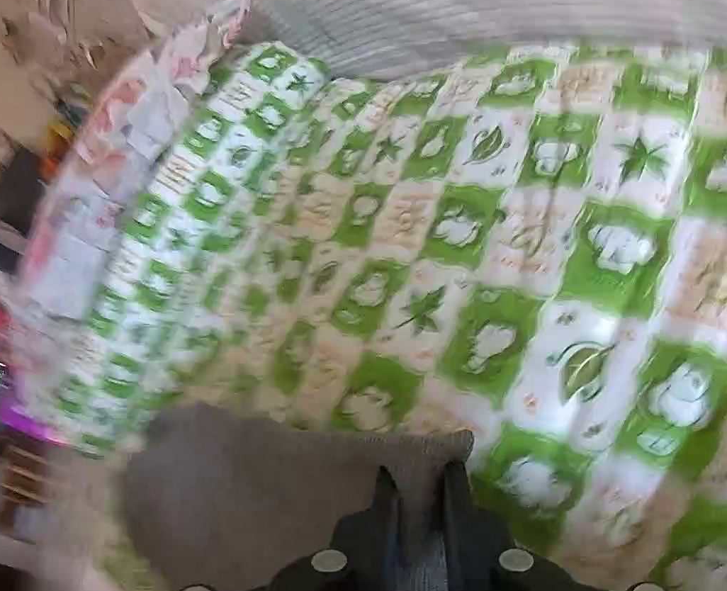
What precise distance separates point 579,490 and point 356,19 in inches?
16.60

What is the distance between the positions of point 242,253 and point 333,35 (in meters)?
0.25

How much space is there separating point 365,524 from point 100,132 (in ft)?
1.32

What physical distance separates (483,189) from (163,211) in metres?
0.30

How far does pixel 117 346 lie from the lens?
1.234ft

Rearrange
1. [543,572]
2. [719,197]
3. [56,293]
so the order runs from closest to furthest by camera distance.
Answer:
[543,572], [719,197], [56,293]

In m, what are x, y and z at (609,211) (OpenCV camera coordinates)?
(0.095, -0.037, 0.151)

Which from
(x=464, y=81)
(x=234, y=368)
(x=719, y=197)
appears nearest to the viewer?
(x=719, y=197)

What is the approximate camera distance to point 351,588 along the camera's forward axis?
6.8cm

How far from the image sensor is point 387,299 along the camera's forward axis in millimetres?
214

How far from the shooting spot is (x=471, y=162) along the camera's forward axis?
8.35 inches

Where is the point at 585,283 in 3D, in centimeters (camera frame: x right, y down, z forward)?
(8.2, -0.7, 14.8)

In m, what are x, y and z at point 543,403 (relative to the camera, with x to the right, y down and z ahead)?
(0.063, 0.037, 0.141)

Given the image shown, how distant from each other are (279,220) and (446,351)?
0.656ft

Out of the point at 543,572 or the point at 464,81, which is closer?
the point at 543,572

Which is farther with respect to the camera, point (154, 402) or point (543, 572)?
point (154, 402)

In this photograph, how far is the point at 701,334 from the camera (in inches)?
4.50

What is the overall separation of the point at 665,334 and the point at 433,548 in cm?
10.5

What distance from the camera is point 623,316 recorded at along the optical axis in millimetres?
135

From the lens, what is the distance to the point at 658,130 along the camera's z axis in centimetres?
14.7

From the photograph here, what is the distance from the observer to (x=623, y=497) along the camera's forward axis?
0.372 ft

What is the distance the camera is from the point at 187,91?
1.102 feet

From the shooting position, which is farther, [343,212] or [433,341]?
[343,212]
